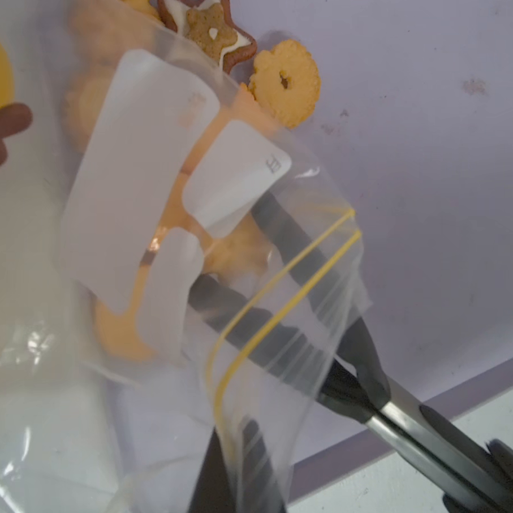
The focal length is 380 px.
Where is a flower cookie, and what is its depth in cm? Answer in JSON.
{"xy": [283, 86], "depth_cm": 20.8}
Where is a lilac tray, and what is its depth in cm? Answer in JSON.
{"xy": [449, 130], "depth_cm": 26.0}
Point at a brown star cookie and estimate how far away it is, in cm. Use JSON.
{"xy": [211, 31], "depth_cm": 18.5}
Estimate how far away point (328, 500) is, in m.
0.231
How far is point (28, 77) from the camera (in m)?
0.161
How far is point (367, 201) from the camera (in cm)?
23.5
